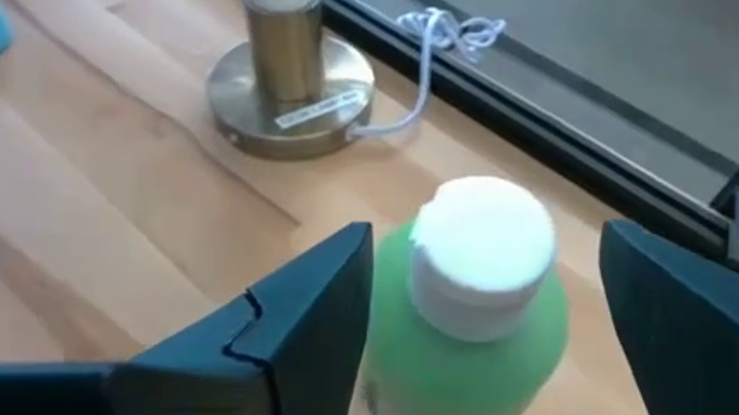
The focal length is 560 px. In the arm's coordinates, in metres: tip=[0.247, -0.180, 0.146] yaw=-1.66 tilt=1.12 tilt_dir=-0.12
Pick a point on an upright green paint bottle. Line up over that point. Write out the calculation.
Upright green paint bottle: pixel (484, 271)
Spot straight below the gripper: (501, 249)
Gap right in the picture ≈ -0.004 m
Gap up in the picture ≈ -0.007 m
Picture right, in the arm's axes = (cos(yaw), sin(yaw)) = (cos(-1.66), sin(-1.66)) = (-0.089, -0.996)
Picture up, in the arm's axes = (-sin(yaw), cos(yaw)) = (0.996, -0.089)
Move = gap right × picture right + gap up × picture up = -0.004 × (-0.089, -0.996) + (-0.007) × (0.996, -0.089) = (-0.007, 0.005) m
Goal = tip + move = (0.247, -0.180) + (-0.007, 0.005) = (0.240, -0.175) m
Distance to move = √((-0.007)² + 0.005²) = 0.009 m
Lined up before moving (within 0.02 m)? 0.009 < 0.02, so yes
